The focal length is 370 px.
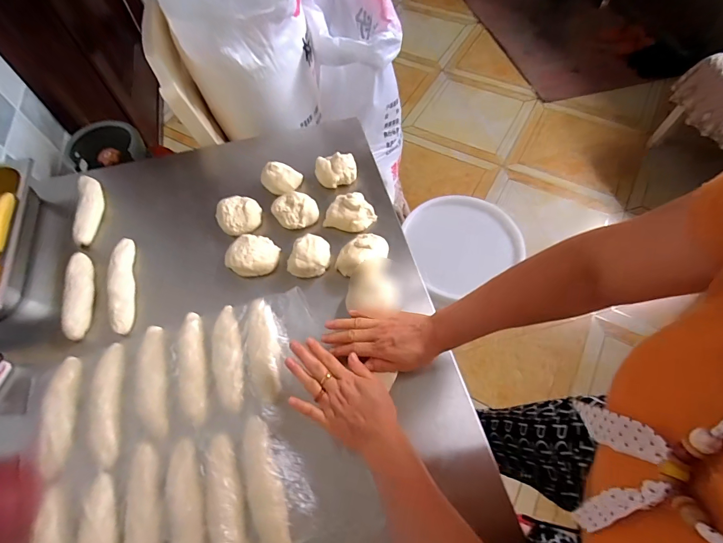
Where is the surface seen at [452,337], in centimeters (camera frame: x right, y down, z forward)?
(11.9, 8.7, 49.0)

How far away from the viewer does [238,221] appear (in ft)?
2.12

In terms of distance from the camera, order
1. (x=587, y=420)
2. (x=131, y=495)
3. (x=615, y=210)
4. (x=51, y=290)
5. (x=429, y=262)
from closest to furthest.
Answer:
(x=587, y=420) → (x=131, y=495) → (x=51, y=290) → (x=429, y=262) → (x=615, y=210)

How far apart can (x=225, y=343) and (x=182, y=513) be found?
209 millimetres

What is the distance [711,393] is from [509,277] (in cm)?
23.2

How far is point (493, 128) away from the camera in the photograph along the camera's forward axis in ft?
5.85

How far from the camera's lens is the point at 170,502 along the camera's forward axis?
44.9 cm

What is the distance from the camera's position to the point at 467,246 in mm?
1042

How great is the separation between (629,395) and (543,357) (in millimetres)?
1072

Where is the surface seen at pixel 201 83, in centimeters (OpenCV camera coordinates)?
(-34.6, -40.8, 80.7)

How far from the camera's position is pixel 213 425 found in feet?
1.60

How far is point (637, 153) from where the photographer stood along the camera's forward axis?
164.6cm

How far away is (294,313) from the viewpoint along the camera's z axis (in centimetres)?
58.2

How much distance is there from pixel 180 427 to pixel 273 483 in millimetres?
144

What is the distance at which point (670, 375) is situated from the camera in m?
0.23

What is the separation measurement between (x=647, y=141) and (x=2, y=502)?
2281 mm

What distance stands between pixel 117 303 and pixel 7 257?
0.21 m

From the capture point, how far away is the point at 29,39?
115.6 cm

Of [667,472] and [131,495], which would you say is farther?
[131,495]

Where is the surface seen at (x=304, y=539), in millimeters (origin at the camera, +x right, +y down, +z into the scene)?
(-68, 315, 439)

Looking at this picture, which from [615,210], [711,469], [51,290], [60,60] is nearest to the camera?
[711,469]

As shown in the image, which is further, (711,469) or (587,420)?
(587,420)
